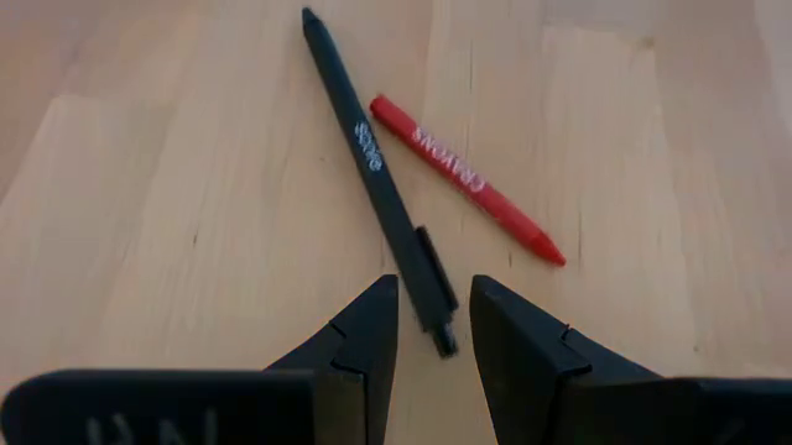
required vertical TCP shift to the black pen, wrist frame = Up 1.1 inches
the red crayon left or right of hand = Right
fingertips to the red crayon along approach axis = 1.6 inches
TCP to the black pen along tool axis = 1.6 inches
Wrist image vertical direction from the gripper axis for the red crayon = Up
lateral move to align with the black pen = Left 0.8 inches
